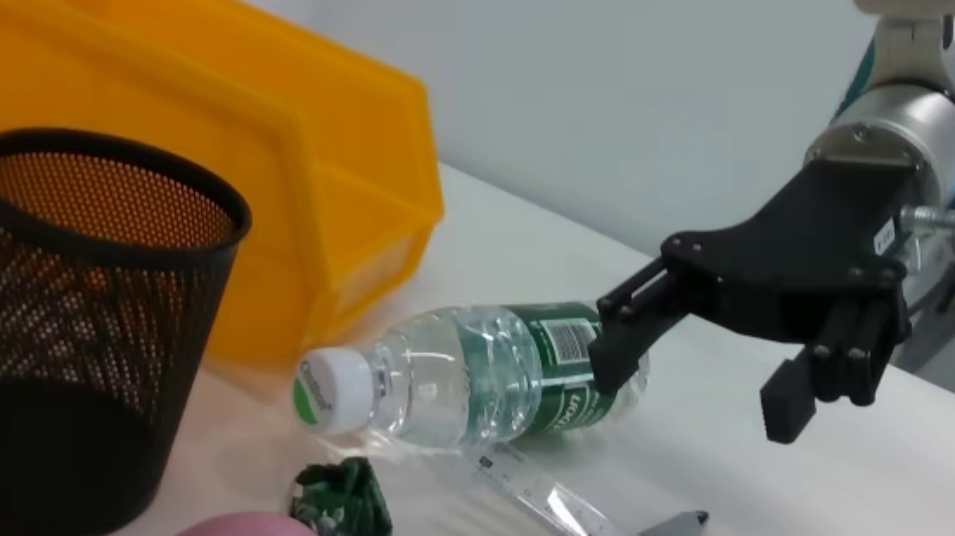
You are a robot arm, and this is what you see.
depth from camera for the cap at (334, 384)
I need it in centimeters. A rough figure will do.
It's about 39 cm away.

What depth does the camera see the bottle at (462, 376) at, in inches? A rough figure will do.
Maybe 17 in.

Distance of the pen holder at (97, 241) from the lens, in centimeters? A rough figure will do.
Close to 29 cm.

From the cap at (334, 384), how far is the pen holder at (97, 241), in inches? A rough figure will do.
Estimated: 5 in.

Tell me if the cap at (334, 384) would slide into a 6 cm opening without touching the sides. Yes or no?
yes

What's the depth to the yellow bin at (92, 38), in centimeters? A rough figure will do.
About 42 cm.

